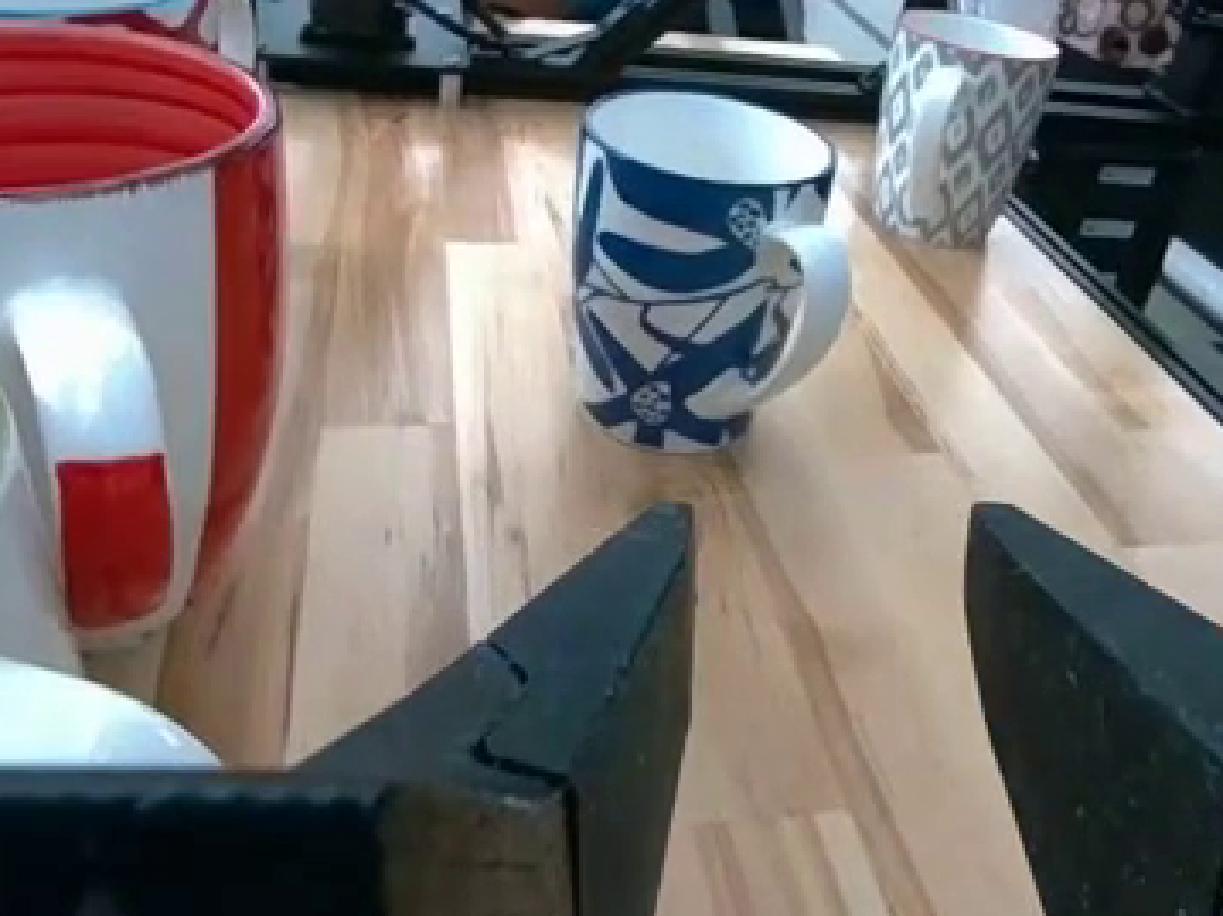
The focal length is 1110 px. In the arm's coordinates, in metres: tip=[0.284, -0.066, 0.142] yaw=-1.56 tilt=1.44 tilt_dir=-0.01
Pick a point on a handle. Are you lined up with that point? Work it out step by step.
Handle: at (83, 355)
Going straight down, the gripper lands: below the picture
Offset right in the picture: about -0.102 m
Offset up in the picture: about 0.050 m
Picture right, in the arm's axes = (cos(yaw), sin(yaw)) = (cos(-1.56), sin(-1.56)) = (0.011, -1.000)
Picture up, in the arm's axes = (-sin(yaw), cos(yaw)) = (1.000, 0.011)
Move = offset right * picture right + offset up * picture up = -0.102 * (0.011, -1.000) + 0.050 * (1.000, 0.011) = (0.049, 0.103) m
Target = tip + move = (0.284, -0.066) + (0.049, 0.103) = (0.333, 0.037) m
Length of the move = sqrt(0.049^2 + 0.103^2) = 0.114 m
Lined up (within 0.02 m)? 0.114 >= 0.02, so no
